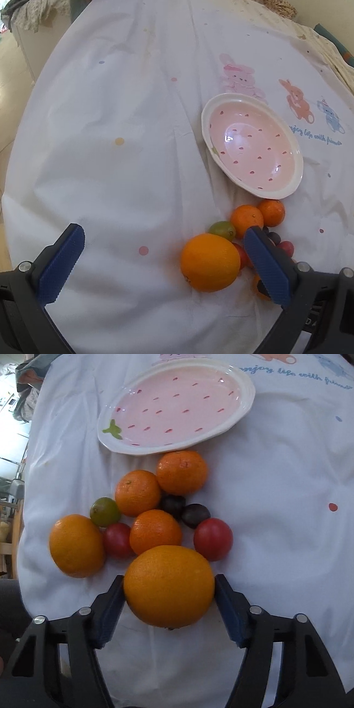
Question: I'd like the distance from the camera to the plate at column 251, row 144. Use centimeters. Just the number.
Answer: 30.1

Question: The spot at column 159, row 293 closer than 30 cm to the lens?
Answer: yep

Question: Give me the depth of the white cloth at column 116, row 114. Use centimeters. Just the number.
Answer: 22.8

